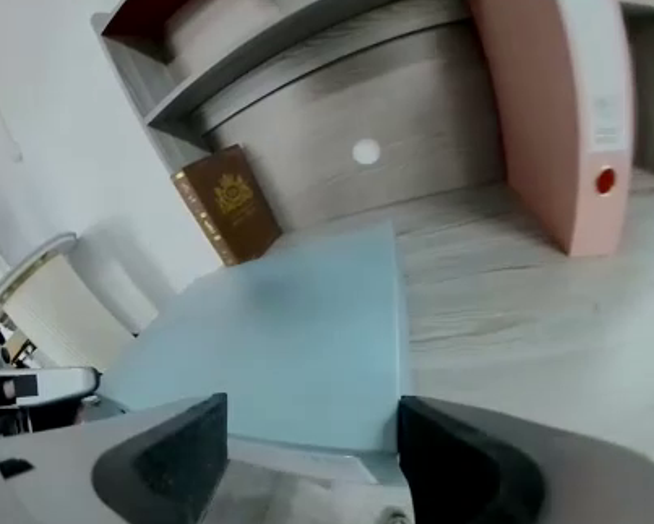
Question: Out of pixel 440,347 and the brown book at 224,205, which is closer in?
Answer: pixel 440,347

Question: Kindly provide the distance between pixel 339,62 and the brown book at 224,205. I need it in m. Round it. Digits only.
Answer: 0.32

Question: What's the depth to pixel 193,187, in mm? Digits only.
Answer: 373

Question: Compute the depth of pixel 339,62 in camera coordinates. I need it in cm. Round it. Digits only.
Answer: 35

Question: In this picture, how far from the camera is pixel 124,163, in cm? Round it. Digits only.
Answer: 56

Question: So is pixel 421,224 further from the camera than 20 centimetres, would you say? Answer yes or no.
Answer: yes

